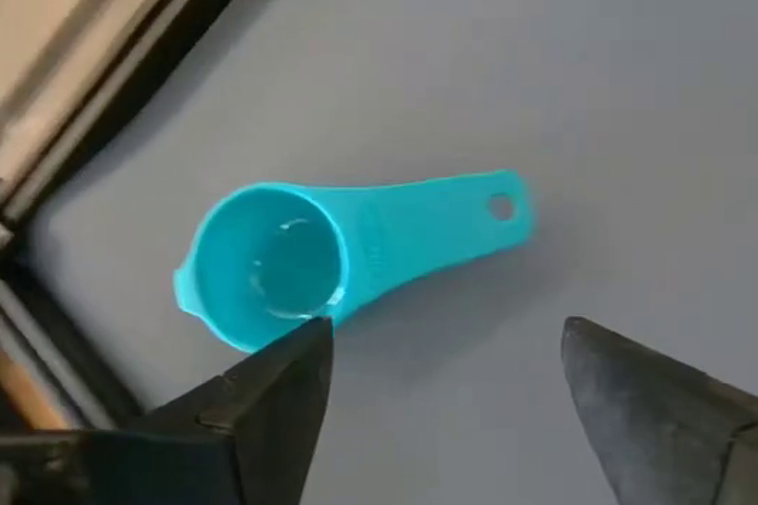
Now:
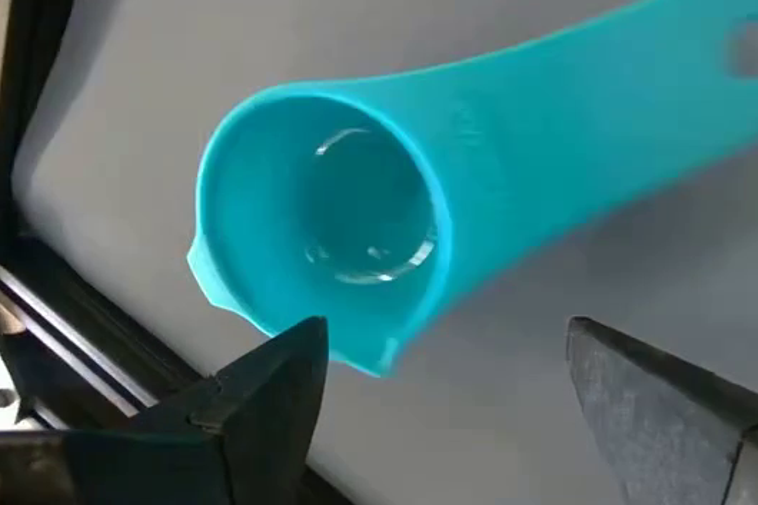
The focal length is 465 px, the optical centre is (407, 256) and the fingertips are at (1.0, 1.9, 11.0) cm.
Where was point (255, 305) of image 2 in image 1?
[216, 318]
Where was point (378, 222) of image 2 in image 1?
[303, 280]
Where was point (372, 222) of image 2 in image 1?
[300, 280]
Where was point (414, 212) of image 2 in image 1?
[327, 277]
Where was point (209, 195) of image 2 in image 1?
[205, 236]
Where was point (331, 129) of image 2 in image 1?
[290, 216]
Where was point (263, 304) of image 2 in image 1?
[219, 317]
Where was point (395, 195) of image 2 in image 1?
[319, 264]
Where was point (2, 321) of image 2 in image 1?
out of view
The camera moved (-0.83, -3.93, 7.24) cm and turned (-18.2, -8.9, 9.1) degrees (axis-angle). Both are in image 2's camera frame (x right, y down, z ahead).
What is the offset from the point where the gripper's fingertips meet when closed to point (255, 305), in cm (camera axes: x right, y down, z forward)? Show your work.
In image 1: (216, 318)
Lens distortion: small
Corrected for the turn = (216, 318) rotated by (18.2, 8.9, -9.1) degrees = (296, 193)
Disparity in y = 193 - 305 = -112 px
Pixels from centre = 193 - 256 = -63 px
Depth = (focal length × move down - pixels from centre × move ahead) / disparity = (465 × (-3.93) - (-63) × 7.24) / (-112) = (-1827.45 - (-456.12)) / (-112) = -1371.33 / (-112) = 12.2 cm
Right of the camera = (x - centre x) × depth / focal length = (255 - 407) × 12.2 / 465 = -4.0 cm
Down from the camera = (y - centre y) × depth / focal length = (305 - 256) × 12.2 / 465 = 1.3 cm
Offset = (right, down, depth) - fingertips = (-4.0, 1.3, 12.2) - (1.0, 1.9, 11.0) = (-5.0, -0.6, 1.2) cm
Between the fingers? no
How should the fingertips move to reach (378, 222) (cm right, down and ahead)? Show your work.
In image 1: (303, 280)
Lens distortion: small
Corrected for the turn = (303, 280) rotated by (18.2, 8.9, -9.1) degrees = (368, 142)
Disparity in y = 142 - 222 = -80 px
Pixels from centre = 142 - 256 = -114 px
Depth = (focal length × move down - pixels from centre × move ahead) / disparity = (465 × (-3.93) - (-114) × 7.24) / (-80) = (-1827.45 - (-825.36)) / (-80) = -1002.09 / (-80) = 12.5 cm
Right of the camera = (x - centre x) × depth / focal length = (378 - 407) × 12.5 / 465 = -0.8 cm
Down from the camera = (y - centre y) × depth / focal length = (222 - 256) × 12.5 / 465 = -0.9 cm
Offset = (right, down, depth) - fingertips = (-0.8, -0.9, 12.5) - (1.0, 1.9, 11.0) = (-1.8, -2.8, 1.5) cm
Between the fingers? no
